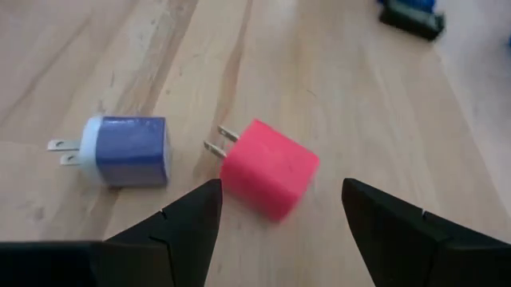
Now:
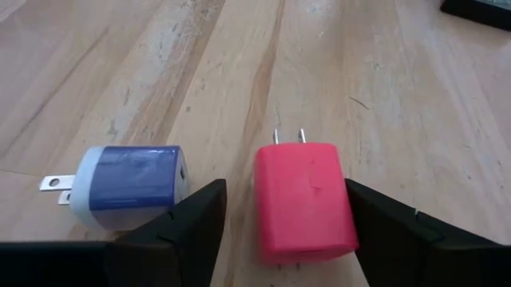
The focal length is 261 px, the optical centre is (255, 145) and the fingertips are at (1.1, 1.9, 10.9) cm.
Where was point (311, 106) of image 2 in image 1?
[273, 94]
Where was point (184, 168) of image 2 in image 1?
[169, 137]
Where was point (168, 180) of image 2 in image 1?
[158, 143]
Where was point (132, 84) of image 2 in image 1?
[116, 69]
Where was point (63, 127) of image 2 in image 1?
[56, 103]
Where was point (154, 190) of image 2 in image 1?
[148, 151]
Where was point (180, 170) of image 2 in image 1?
[166, 137]
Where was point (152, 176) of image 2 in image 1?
[145, 140]
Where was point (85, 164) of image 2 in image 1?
[90, 129]
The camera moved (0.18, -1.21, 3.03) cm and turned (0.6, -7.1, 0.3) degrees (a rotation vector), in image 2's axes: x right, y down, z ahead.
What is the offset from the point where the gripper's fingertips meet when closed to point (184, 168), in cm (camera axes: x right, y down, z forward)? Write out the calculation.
In image 1: (169, 137)
Lens distortion: small
With the camera's turn undone = (169, 137) rotated by (-0.6, 7.1, -0.3) degrees = (204, 140)
Disparity in y = 140 − 168 = -28 px
Pixels from centre = 140 − 145 = -5 px
Depth = (focal length × move down − pixels from centre × move ahead) ÷ disparity = (261 × (-1.21) − (-5) × 3.03) ÷ (-28) = (-315.81 − (-15.15)) ÷ (-28) = -300.66 ÷ (-28) = 10.7 cm
Right of the camera = (x − centre x) × depth ÷ focal length = (184 − 255) × 10.7 ÷ 261 = -2.9 cm
Down from the camera = (y − centre y) × depth ÷ focal length = (168 − 145) × 10.7 ÷ 261 = 0.9 cm
Offset = (right, down, depth) − fingertips = (-2.9, 0.9, 10.7) − (1.1, 1.9, 10.9) = (-4.0, -1.0, -0.2) cm
Between the fingers? maybe
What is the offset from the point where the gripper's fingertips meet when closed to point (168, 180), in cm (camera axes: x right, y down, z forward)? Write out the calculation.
In image 1: (158, 143)
Lens distortion: small
With the camera's turn undone = (158, 143) rotated by (-0.6, 7.1, -0.3) degrees = (193, 146)
Disparity in y = 146 − 180 = -34 px
Pixels from centre = 146 − 145 = 1 px
Depth = (focal length × move down − pixels from centre × move ahead) ÷ disparity = (261 × (-1.21) − 1 × 3.03) ÷ (-34) = (-315.81 − 3.03) ÷ (-34) = -318.84 ÷ (-34) = 9.4 cm
Right of the camera = (x − centre x) × depth ÷ focal length = (168 − 255) × 9.4 ÷ 261 = -3.1 cm
Down from the camera = (y − centre y) × depth ÷ focal length = (180 − 145) × 9.4 ÷ 261 = 1.3 cm
Offset = (right, down, depth) − fingertips = (-3.1, 1.3, 9.4) − (1.1, 1.9, 10.9) = (-4.2, -0.6, -1.5) cm
Between the fingers? maybe
